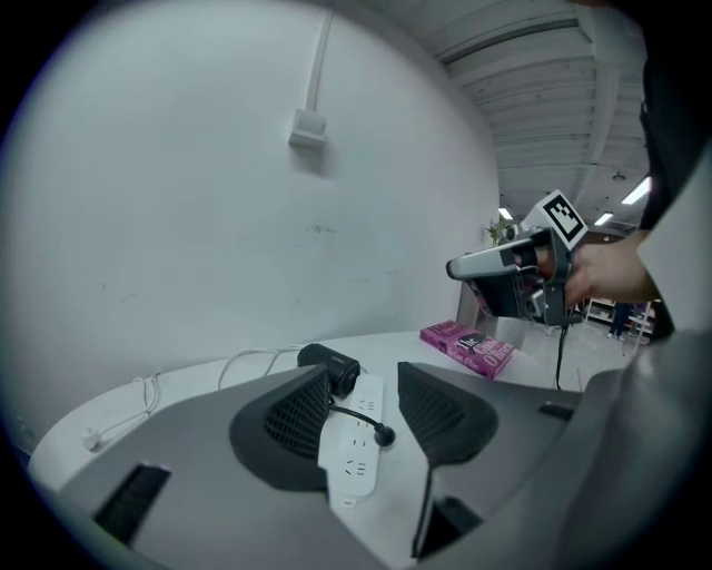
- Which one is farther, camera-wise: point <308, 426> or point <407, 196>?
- The farther one is point <407, 196>.
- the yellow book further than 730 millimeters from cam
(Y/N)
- I can't tell, because I don't see any yellow book.
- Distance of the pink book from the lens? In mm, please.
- Looks like 399 millimeters.
